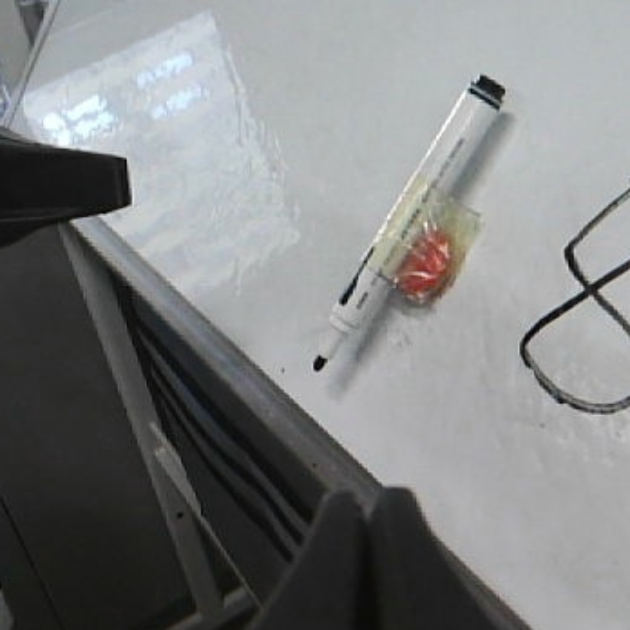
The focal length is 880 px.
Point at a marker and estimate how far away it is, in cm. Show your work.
Location: (477, 107)
Opposite edges: (319, 370), (493, 80)
Size in pixels = sqrt((493 - 319)^2 + (370 - 80)^2) = 338 px
True size: about 15.0 cm
Depth = focal length * true size / size in pixels = 880 * 15.0 / 338 = 39.1 cm
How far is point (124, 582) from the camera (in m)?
1.341
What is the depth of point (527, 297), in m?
0.332
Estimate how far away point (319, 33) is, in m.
0.503
